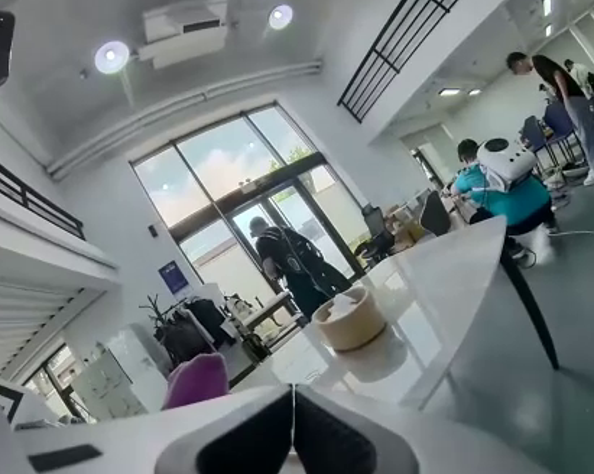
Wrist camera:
Let me know the depth of pixel (441, 175). Approximately 19.1 feet.
Find the distance between pixel (263, 162) and the camera. Approximately 14.7 feet.
Do you think pixel (197, 331) or pixel (239, 338) is closer to the camera? Pixel (197, 331).
How far is pixel (311, 156) from me, looking through this camera? Approximately 15.9 feet.
